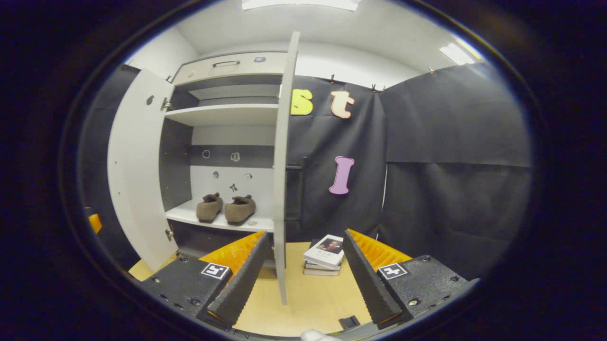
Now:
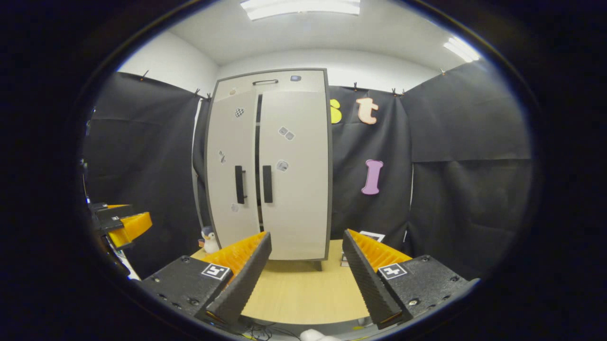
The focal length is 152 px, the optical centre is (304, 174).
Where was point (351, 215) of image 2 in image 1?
[316, 215]
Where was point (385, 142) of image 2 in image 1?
[358, 138]
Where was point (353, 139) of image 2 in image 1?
[323, 133]
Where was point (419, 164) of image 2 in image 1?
[394, 164]
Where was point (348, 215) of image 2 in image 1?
[314, 215]
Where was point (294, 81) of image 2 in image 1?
[257, 62]
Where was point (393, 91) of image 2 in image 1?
[373, 87]
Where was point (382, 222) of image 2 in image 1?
[351, 224]
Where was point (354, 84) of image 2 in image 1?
[332, 76]
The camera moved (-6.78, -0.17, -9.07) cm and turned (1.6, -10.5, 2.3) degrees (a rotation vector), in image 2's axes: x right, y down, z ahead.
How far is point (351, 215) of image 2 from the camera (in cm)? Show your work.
In image 1: (316, 215)
Lens distortion: too large to triangulate
Estimated depth: about 108.3 cm
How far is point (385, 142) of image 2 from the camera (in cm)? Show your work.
In image 1: (358, 138)
Lens distortion: too large to triangulate
Estimated depth: about 109.2 cm
